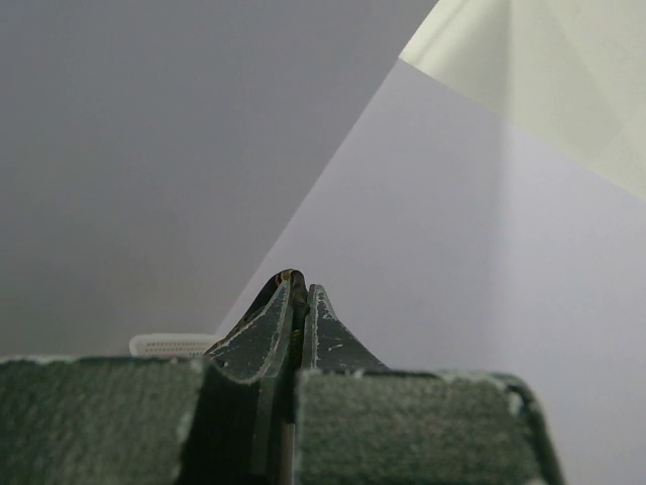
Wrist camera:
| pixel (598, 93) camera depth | 28.7in |
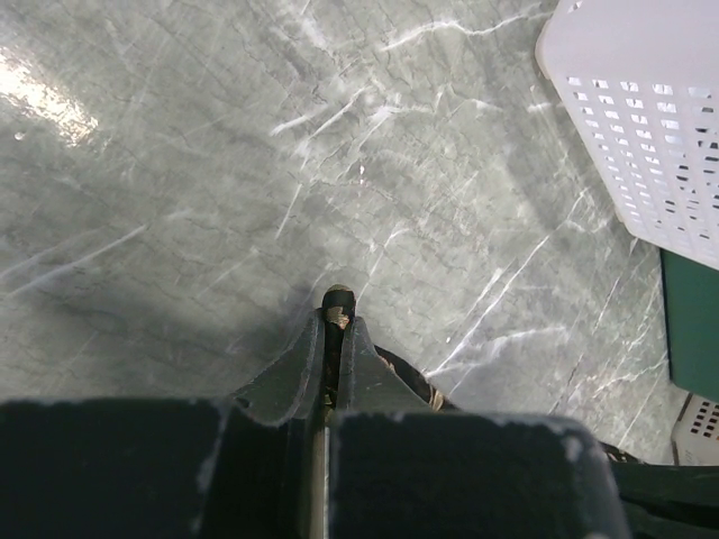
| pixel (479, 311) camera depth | 9.2in |
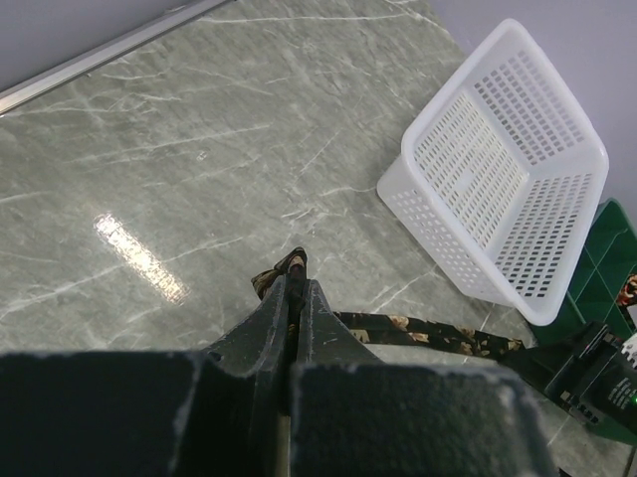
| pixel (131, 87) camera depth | 14.2in |
